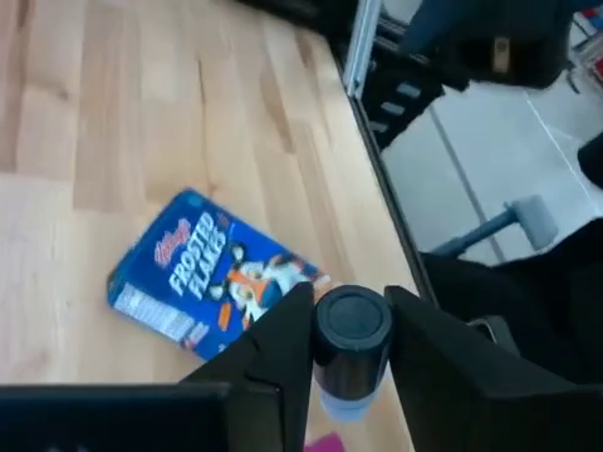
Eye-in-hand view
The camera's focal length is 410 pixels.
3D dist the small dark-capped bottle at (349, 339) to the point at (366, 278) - 0.259 meters
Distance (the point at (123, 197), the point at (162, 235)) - 0.064 meters
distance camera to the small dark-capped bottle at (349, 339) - 0.089 meters
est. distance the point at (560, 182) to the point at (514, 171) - 0.619 meters
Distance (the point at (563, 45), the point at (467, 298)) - 0.267 meters
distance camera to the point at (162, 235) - 0.227 meters
